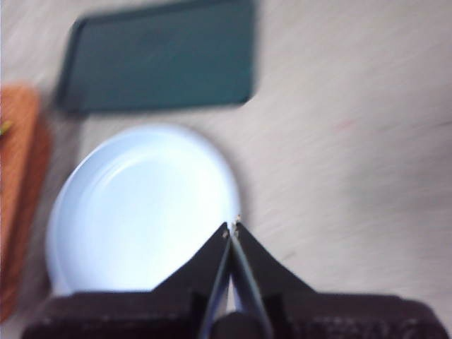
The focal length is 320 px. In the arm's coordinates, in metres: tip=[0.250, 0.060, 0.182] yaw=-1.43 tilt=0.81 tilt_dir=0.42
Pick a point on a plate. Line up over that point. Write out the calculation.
Plate: pixel (142, 207)
Where the gripper would land: (287, 278)
Error right in the picture ≈ -0.152 m
Error up in the picture ≈ 0.075 m
Picture right, in the arm's axes = (cos(yaw), sin(yaw)) = (cos(-1.43), sin(-1.43)) = (0.140, -0.990)
Picture up, in the arm's axes = (-sin(yaw), cos(yaw)) = (0.990, 0.140)
Move = error right × picture right + error up × picture up = -0.152 × (0.140, -0.990) + 0.075 × (0.990, 0.140) = (0.053, 0.161) m
New position = tip + move = (0.250, 0.060) + (0.053, 0.161) = (0.303, 0.221) m
Length of the move = √(0.053² + 0.161²) = 0.169 m
Lined up before moving (within 0.02 m)? 0.169 ≥ 0.02, so no
